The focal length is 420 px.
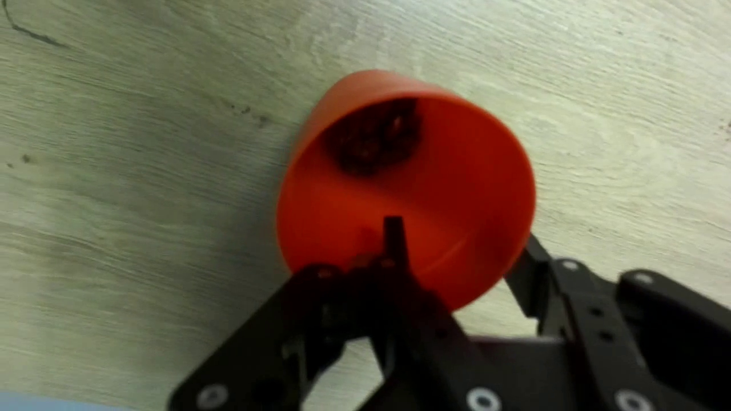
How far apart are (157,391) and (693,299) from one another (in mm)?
359

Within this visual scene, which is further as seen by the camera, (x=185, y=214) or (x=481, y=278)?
(x=185, y=214)

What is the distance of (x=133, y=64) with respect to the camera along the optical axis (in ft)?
0.744

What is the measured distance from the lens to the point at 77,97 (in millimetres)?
231

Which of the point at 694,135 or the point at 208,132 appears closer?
the point at 208,132

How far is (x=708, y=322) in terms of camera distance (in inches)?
3.93

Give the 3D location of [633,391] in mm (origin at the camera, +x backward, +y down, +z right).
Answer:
(-71, 31, 45)

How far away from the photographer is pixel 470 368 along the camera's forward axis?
0.075m

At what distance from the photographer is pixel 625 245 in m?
0.311

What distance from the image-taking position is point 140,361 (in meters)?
0.318

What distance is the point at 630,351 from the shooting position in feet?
0.273

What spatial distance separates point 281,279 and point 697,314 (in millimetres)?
242

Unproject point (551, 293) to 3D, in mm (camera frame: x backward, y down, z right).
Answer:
(-121, 25, 53)

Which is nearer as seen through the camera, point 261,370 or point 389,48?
point 261,370

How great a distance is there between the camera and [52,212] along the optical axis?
0.851ft

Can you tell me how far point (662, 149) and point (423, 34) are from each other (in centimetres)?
18.1

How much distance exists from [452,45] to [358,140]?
0.256ft

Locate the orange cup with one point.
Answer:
(457,165)
